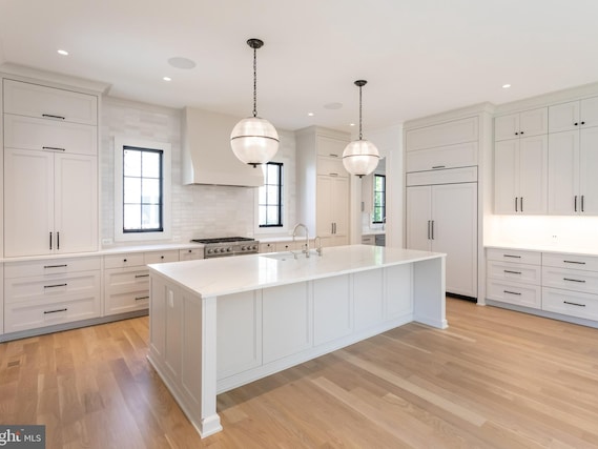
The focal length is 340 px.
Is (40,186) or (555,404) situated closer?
(555,404)

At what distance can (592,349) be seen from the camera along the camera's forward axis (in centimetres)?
323

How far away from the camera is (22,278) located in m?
3.63

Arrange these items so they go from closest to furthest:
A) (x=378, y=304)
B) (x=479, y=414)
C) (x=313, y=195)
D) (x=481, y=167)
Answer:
(x=479, y=414) → (x=378, y=304) → (x=481, y=167) → (x=313, y=195)

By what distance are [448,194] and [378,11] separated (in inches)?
129

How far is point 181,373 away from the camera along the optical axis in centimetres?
242

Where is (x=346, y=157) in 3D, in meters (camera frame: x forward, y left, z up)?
(3.55, -0.50, 0.71)

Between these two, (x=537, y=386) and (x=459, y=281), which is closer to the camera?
(x=537, y=386)

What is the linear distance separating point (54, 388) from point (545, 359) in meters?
4.12

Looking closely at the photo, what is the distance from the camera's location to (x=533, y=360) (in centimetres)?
301

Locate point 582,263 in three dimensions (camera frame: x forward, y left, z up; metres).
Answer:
(3.89, -3.34, -0.46)

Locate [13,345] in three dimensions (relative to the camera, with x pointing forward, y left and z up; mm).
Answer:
(3478, 2853, -1208)

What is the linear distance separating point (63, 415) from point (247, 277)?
1.48 m

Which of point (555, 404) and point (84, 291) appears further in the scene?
point (84, 291)

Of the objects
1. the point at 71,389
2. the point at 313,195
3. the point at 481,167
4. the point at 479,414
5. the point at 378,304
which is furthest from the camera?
the point at 313,195

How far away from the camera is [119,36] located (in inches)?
117

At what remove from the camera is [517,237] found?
4.91 m

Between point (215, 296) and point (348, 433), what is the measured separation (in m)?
1.16

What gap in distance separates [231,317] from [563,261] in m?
4.02

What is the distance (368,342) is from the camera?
11.3 feet

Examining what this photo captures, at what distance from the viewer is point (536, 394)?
2.44 meters

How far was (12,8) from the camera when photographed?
8.57 feet

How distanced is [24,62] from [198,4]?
2254 mm
